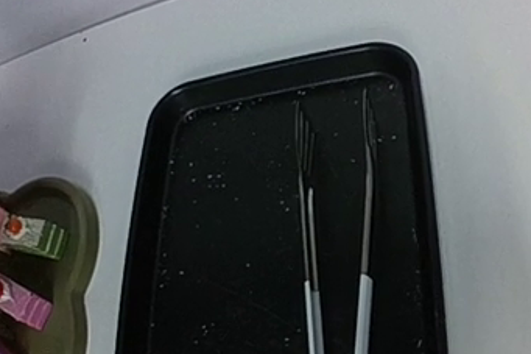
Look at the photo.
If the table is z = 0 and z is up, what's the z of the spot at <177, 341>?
Its height is 0.0 in.
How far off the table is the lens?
The camera is at 13.7 in.
